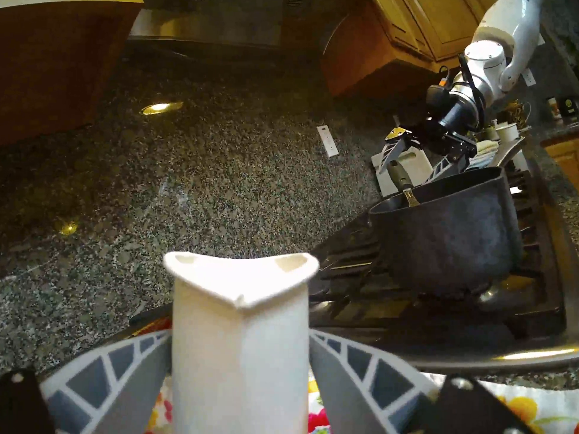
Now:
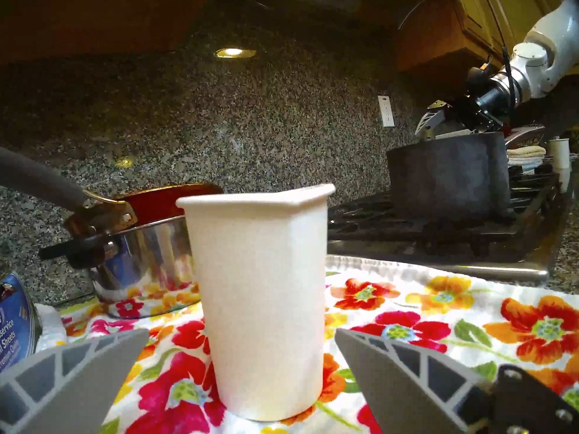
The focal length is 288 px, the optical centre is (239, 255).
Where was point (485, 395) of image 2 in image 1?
on the gripper
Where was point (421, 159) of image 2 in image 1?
[425, 225]
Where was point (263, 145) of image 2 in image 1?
[214, 208]
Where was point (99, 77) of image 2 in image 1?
[7, 173]
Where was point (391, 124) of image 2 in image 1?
[335, 152]
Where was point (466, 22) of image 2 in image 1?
[392, 31]
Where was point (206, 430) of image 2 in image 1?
out of view
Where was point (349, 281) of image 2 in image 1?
hidden
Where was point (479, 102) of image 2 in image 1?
[442, 122]
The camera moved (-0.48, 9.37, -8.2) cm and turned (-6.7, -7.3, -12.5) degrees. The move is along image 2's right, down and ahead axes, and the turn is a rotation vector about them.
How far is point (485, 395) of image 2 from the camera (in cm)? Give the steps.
In image 1: it moves with the camera, so can't triangulate
Estimated depth ≈ 5.4 cm
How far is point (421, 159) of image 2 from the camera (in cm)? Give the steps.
In image 1: (425, 225)
Lens distortion: too large to triangulate
Estimated depth ≈ 30.4 cm
